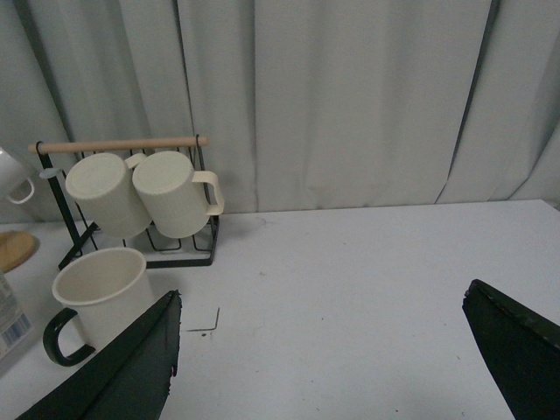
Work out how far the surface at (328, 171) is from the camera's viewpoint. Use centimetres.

60.7

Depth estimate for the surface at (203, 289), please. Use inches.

19.0

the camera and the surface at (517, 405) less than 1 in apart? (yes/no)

no

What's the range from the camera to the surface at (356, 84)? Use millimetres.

513

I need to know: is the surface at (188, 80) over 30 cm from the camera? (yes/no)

yes

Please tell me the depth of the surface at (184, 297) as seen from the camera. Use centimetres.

46.9

